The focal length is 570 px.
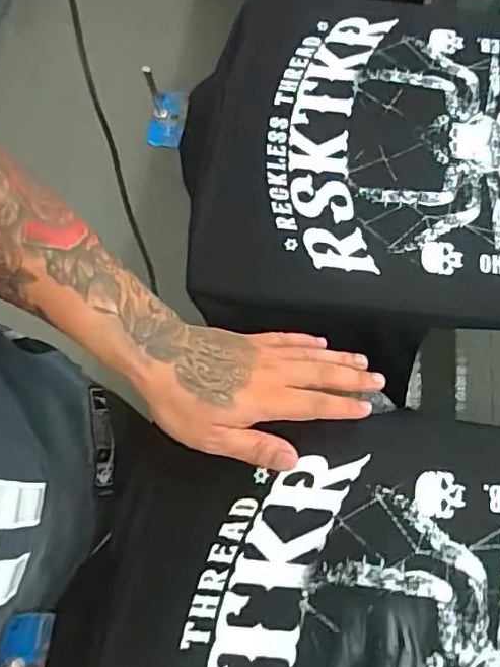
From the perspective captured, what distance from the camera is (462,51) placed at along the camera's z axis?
24.50 inches

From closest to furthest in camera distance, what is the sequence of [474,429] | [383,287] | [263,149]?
[474,429], [383,287], [263,149]

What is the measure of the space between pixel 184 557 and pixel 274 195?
1.158 ft

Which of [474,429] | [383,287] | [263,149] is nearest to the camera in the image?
[474,429]

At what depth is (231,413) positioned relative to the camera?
418 millimetres

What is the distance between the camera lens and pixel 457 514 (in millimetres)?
442

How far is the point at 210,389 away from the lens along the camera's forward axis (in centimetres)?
41.8

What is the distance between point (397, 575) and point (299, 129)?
441 mm

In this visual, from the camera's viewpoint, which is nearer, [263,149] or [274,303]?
[274,303]

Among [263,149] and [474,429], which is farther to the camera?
[263,149]

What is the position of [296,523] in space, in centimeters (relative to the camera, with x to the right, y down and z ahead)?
(4.2, 14.7, 45.4)

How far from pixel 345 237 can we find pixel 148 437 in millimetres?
279

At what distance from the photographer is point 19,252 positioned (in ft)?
1.245

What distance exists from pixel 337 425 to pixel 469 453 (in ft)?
0.369

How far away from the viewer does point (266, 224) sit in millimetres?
558

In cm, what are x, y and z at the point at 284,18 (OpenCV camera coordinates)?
(4.6, -36.5, 65.0)

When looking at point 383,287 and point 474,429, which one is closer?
point 474,429

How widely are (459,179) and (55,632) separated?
0.528 meters

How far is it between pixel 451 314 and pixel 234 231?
0.726ft

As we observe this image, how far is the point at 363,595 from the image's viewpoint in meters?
0.430

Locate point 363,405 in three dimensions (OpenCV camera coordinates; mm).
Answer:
(94, 56, 447)

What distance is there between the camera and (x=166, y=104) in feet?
2.039

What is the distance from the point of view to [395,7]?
0.646 metres
